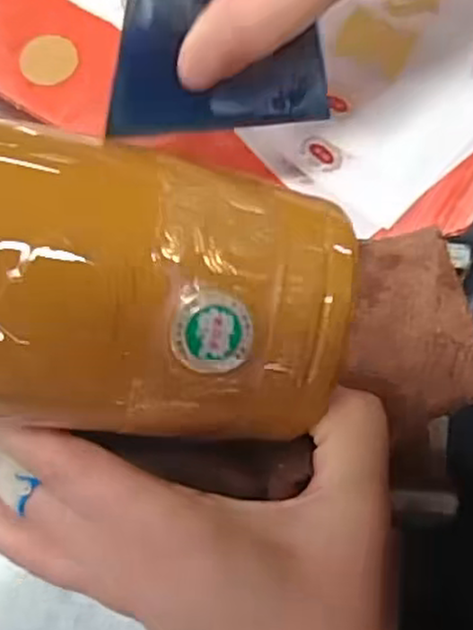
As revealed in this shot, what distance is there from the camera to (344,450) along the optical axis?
0.679 ft

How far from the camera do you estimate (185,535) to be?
0.20 meters

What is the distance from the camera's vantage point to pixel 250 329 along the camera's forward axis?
187 mm

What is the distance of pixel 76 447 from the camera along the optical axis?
21.1cm

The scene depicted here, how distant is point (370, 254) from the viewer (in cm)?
26.0

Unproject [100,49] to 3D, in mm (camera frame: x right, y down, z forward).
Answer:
(-61, -112, 333)

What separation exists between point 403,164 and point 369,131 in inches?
0.80

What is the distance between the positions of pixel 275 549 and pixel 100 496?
56 mm

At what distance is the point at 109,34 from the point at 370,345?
7.46 inches

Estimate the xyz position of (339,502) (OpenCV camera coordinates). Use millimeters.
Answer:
(30, 56, 203)

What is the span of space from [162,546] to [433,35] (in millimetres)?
255

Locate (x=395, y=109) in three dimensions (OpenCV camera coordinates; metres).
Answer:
(0.066, -0.083, 0.325)

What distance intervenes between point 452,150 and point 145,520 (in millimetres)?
208

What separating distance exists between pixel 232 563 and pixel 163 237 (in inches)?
3.73

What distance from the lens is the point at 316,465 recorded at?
0.686 ft

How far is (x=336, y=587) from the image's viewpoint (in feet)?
0.64

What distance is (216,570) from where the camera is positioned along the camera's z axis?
0.20m

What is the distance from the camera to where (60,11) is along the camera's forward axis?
34.1cm
